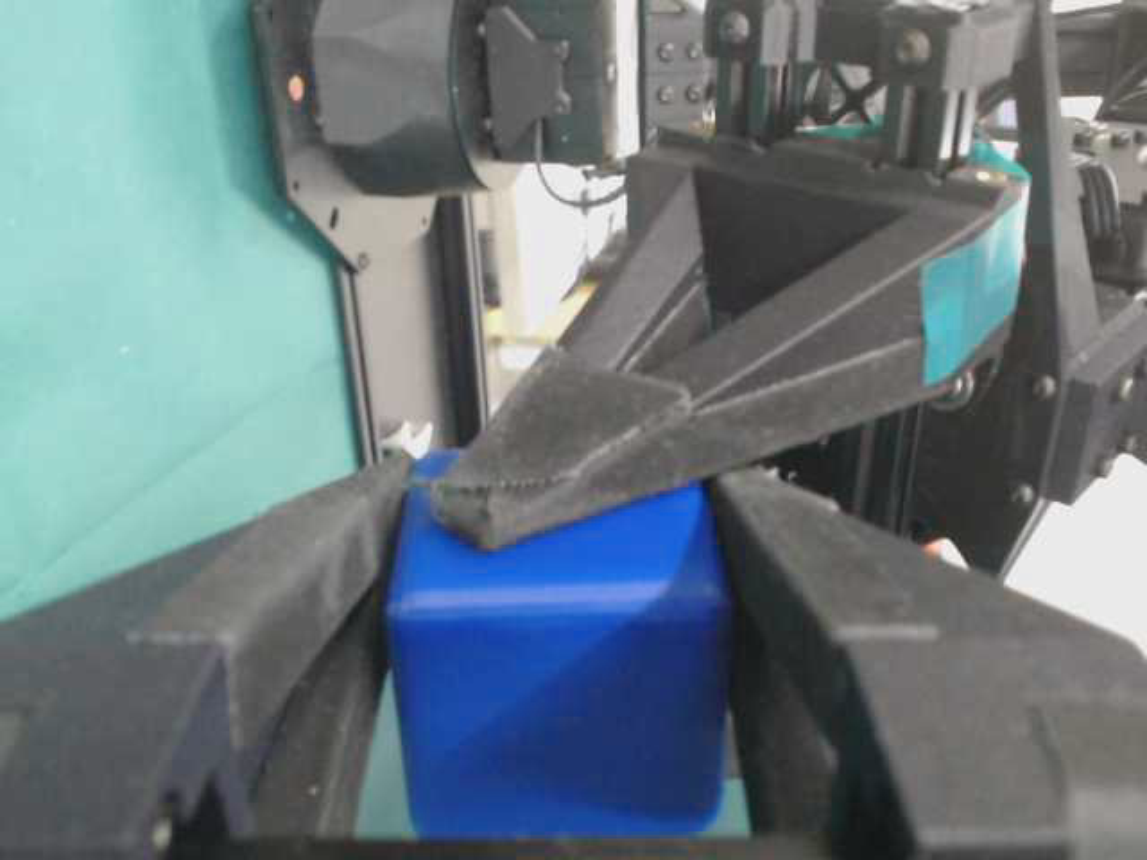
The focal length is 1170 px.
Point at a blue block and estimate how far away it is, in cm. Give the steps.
Pixel: (560, 662)
Endpoints: (392, 664), (728, 660)
Apparent size = √((728 - 392)² + (664 - 660)²) = 336 px
Real size ≈ 3.6 cm
Distance from the camera = focal length · real size / apparent size = 1170 · 3.6 / 336 = 12.5 cm
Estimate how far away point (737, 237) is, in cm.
18.4
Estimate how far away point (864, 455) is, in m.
0.209
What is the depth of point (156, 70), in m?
0.463
